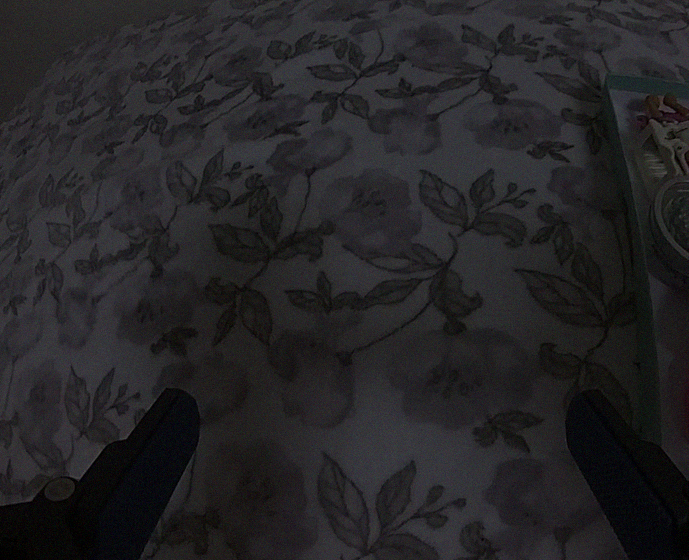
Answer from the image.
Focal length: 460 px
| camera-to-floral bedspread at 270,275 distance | 0.297 m. |
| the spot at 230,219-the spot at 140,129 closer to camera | The spot at 230,219. |
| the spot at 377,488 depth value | 0.217 m. |
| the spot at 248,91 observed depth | 0.410 m. |
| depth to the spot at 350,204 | 0.312 m. |
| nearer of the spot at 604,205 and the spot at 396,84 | The spot at 604,205. |
